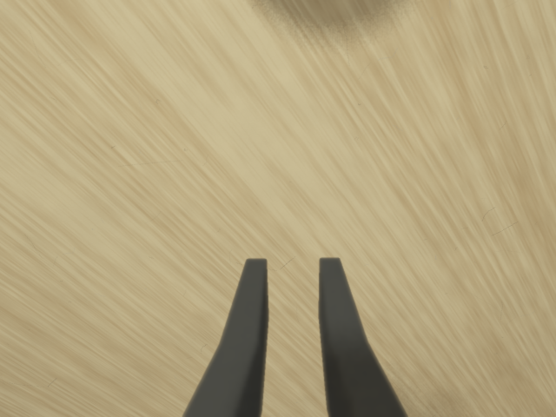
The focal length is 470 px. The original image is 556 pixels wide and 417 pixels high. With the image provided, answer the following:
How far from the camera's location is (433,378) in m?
0.439

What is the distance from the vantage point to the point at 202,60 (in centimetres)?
27.0

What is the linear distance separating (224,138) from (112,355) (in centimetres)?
24.2

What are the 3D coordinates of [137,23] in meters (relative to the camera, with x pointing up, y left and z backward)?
(0.100, 0.075, -0.259)

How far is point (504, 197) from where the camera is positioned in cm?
31.8

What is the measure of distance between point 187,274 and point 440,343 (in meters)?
0.229

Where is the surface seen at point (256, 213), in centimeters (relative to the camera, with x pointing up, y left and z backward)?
(-0.3, 1.5, -33.1)

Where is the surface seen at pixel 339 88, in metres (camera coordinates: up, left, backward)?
(0.071, -0.036, -0.276)

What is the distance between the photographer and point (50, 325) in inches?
15.84

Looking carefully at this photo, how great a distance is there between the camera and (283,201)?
32.5cm

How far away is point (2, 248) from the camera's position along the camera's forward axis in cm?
35.4

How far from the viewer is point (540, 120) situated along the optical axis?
0.284 metres

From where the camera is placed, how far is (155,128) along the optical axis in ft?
0.968

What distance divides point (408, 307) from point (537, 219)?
0.122 m

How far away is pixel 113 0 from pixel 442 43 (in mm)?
179

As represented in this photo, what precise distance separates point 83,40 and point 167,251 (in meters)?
0.154

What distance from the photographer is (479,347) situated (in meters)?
0.412

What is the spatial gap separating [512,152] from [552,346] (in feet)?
0.714

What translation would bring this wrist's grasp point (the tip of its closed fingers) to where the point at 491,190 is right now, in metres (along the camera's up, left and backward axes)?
(0.031, -0.143, -0.207)
